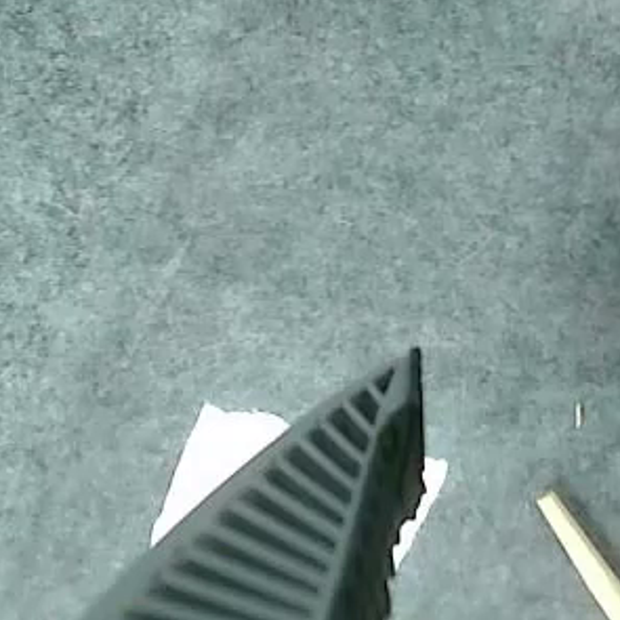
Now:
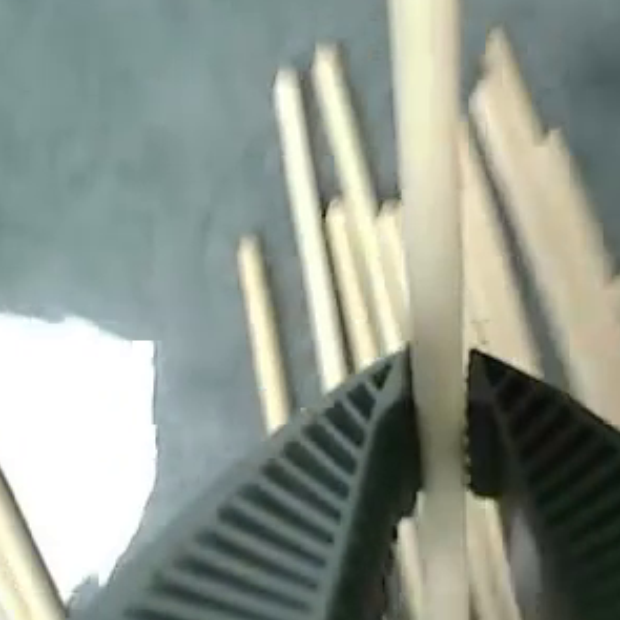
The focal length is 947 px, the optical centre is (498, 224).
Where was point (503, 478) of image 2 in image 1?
on the gripper
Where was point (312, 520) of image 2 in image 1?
on the gripper
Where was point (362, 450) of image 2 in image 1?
on the gripper
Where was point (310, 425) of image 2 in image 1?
on the gripper
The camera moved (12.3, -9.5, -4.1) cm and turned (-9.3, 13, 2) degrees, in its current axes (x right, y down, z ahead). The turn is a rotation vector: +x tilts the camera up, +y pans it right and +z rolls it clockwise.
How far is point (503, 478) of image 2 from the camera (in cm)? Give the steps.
In image 1: it moves with the camera, so can't triangulate
Estimated depth ≈ 11.0 cm
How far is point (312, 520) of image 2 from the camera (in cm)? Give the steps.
In image 1: it moves with the camera, so can't triangulate
Estimated depth ≈ 9.5 cm
